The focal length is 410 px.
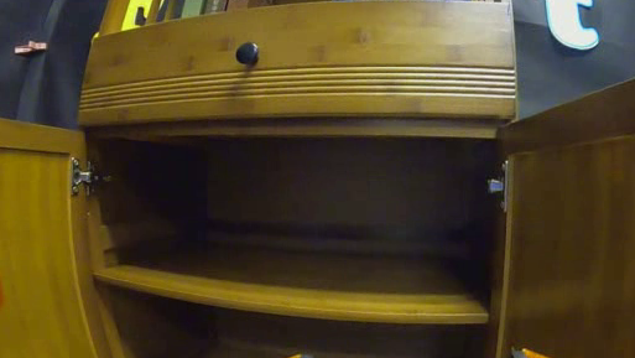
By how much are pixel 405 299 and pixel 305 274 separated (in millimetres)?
191

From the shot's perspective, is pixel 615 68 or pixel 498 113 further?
pixel 615 68

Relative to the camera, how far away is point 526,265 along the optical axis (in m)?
0.300

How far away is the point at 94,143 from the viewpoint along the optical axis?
1.776ft

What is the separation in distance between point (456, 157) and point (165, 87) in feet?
1.928

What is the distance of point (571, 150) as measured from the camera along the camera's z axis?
0.231 meters

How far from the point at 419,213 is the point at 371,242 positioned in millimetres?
121

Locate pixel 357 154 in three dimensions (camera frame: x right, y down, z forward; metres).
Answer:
(0.083, -0.059, 0.832)

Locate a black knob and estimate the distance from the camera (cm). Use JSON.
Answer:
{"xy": [246, 53], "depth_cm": 42.0}

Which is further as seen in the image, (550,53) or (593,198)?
(550,53)

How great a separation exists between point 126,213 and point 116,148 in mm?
125

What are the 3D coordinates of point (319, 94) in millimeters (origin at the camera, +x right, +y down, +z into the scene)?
(0, -102, 417)

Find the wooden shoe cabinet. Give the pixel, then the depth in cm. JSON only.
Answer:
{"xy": [307, 71], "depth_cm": 42.2}

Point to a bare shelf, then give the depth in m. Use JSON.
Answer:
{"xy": [295, 289], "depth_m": 0.511}

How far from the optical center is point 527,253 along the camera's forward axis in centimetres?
29.8

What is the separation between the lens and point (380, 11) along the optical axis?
0.405m

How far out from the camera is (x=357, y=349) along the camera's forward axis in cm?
81.8

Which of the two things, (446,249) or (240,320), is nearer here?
(446,249)

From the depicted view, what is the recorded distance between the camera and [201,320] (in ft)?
2.823

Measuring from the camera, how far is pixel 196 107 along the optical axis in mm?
457
